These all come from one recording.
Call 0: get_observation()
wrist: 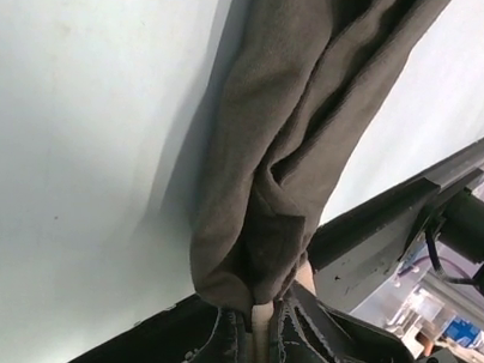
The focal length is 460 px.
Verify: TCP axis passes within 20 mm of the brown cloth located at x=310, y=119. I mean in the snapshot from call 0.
No.
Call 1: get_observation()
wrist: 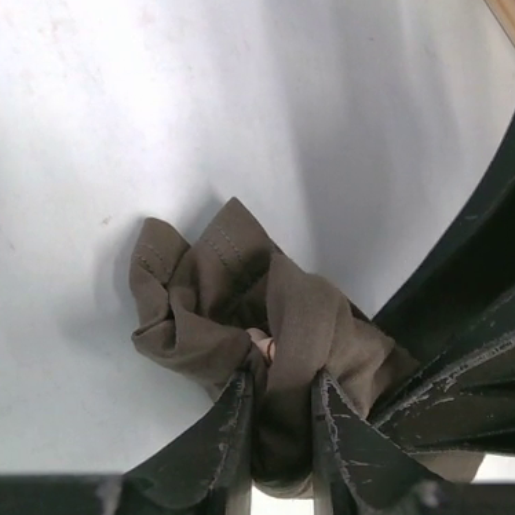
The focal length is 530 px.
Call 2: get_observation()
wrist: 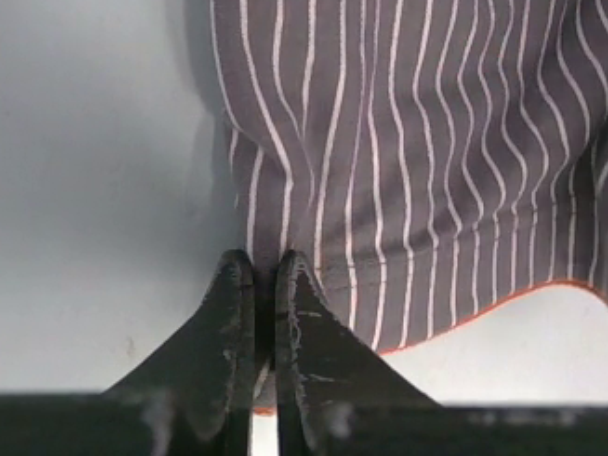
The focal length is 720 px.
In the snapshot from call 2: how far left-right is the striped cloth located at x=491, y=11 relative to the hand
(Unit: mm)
52 right
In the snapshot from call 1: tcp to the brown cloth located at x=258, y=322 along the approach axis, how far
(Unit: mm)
19
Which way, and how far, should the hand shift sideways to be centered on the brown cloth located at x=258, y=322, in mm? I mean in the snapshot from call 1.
6 left
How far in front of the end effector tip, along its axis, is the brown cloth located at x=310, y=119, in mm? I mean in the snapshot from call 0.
43
